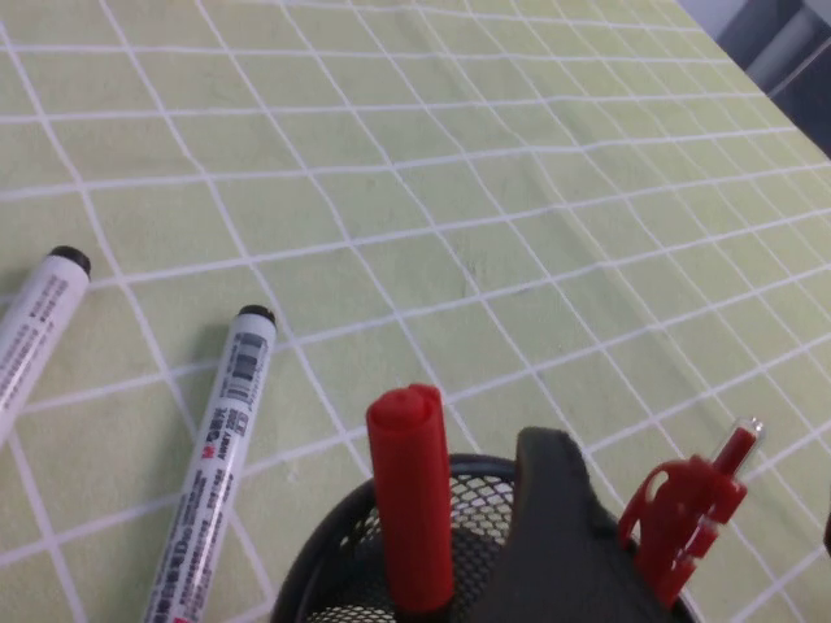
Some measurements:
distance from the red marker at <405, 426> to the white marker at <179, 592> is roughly 11.1 centimetres
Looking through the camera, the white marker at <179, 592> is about 20.3 centimetres away.
